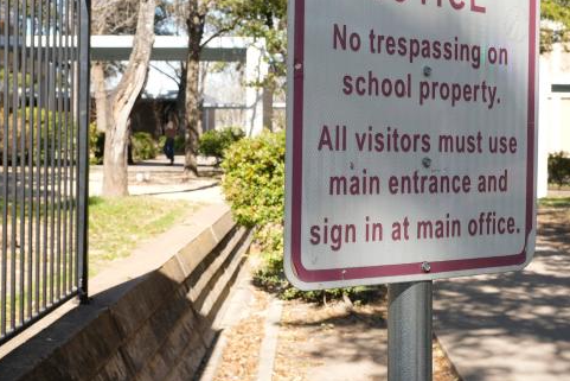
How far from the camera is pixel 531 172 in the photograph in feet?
6.83

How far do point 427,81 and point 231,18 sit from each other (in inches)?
1155

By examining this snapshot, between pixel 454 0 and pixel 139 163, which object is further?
pixel 139 163

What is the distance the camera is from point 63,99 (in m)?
5.26

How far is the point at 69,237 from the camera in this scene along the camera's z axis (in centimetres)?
564

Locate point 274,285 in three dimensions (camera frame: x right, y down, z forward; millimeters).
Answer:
(-117, 1054, 11371)

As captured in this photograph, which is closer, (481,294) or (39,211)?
(39,211)

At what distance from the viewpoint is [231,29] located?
93.0 ft

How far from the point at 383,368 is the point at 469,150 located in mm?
5729

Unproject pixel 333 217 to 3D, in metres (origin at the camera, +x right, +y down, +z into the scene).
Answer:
(0.09, 0.05, 1.78)

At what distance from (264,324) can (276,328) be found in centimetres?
30

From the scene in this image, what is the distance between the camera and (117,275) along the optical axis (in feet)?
21.9

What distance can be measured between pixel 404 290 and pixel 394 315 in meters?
0.06

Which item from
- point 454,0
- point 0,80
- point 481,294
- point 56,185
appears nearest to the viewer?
point 454,0

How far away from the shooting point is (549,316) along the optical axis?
9107mm

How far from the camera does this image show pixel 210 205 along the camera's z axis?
14681mm

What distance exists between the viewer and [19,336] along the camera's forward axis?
4.79 meters

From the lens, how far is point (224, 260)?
36.5ft

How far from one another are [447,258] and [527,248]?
0.82 ft

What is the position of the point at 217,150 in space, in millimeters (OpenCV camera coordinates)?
(-2473, -1483, 37252)

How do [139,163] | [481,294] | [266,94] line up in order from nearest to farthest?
[481,294] < [266,94] < [139,163]

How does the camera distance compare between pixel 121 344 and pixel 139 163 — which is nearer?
pixel 121 344

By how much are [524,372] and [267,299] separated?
4247 mm
